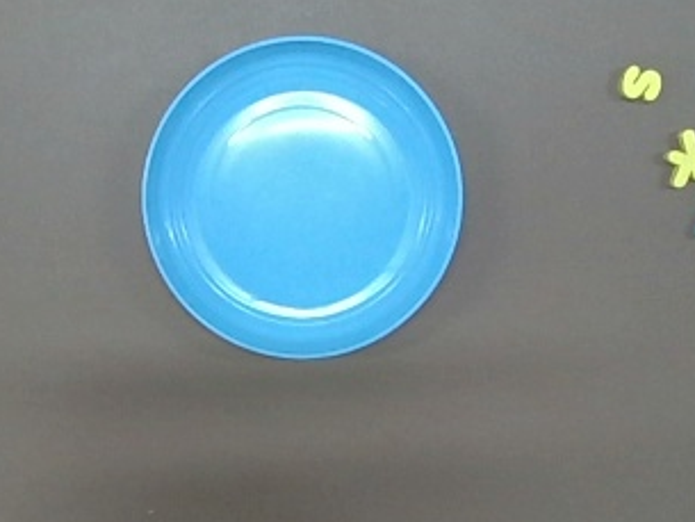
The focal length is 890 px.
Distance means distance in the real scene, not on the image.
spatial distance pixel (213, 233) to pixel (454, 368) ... 18.2cm.
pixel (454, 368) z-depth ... 59.0cm.
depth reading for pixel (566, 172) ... 58.2cm.
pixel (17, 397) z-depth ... 57.1cm.
